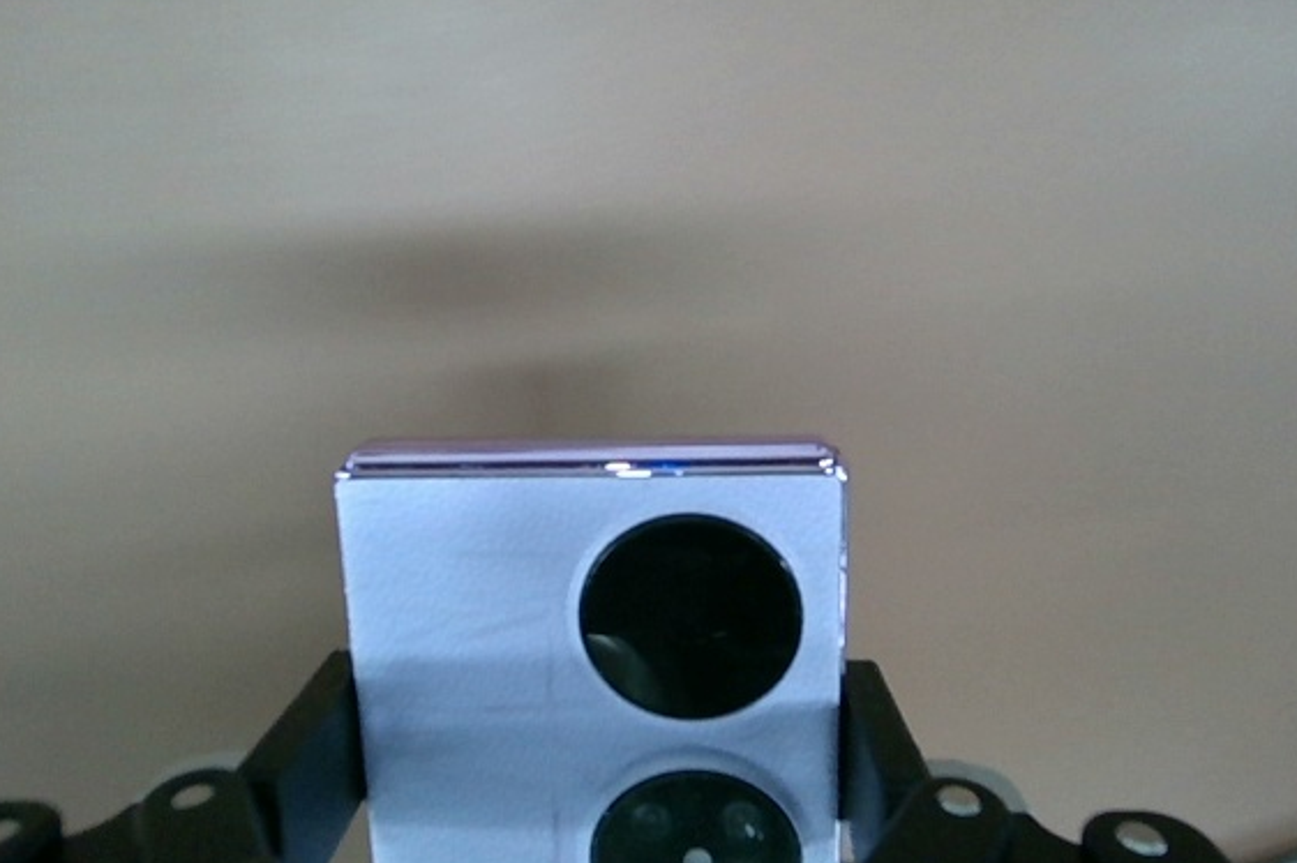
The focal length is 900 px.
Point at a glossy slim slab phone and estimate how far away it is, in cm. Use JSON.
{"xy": [598, 626], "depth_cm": 12.9}
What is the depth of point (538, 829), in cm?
13.4
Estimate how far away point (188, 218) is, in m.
0.27
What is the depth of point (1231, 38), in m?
0.33
